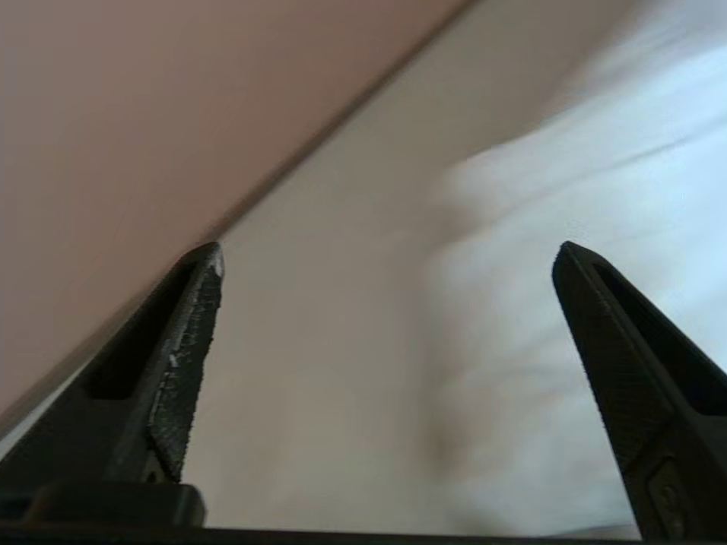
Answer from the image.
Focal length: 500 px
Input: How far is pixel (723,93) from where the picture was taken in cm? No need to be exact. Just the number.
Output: 44
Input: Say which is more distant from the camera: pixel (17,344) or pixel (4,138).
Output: pixel (17,344)
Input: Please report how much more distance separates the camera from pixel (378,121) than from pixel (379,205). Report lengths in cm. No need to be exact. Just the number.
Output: 18
